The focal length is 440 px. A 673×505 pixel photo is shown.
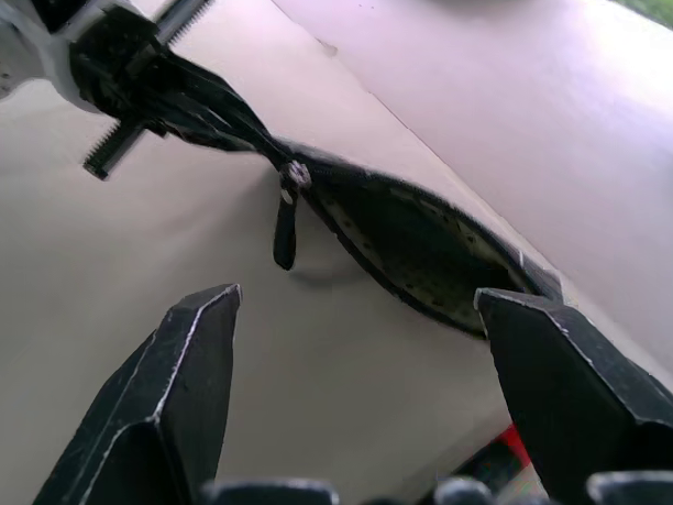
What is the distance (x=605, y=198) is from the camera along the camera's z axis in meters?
0.320

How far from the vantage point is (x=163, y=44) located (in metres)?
0.208

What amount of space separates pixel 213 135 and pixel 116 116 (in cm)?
5.7

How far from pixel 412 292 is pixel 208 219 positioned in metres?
0.134

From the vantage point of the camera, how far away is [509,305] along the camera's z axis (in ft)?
0.291

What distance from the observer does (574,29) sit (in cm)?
47.7

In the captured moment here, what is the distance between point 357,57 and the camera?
16.11 inches

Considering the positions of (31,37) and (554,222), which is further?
(554,222)

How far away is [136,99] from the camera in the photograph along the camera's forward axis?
0.704 feet

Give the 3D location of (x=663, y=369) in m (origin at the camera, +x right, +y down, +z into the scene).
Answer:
(0.183, 0.065, 0.243)

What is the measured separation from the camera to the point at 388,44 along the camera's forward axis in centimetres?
42.6

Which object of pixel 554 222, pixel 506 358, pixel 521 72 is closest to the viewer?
pixel 506 358

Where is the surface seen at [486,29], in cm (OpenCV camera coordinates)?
(16.1, -23.9, 46.1)

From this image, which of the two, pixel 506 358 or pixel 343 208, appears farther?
pixel 343 208

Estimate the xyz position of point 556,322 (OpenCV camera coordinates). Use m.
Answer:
(0.037, 0.012, 0.074)

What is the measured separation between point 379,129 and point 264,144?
0.161 meters

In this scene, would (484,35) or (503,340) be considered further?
(484,35)

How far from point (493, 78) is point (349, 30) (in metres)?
0.152

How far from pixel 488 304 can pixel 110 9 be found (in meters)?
0.212

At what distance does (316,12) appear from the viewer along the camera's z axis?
455 millimetres

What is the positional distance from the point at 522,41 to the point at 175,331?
0.500 metres

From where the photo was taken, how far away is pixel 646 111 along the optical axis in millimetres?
388

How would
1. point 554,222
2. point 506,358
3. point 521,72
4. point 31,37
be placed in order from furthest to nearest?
point 521,72
point 554,222
point 31,37
point 506,358
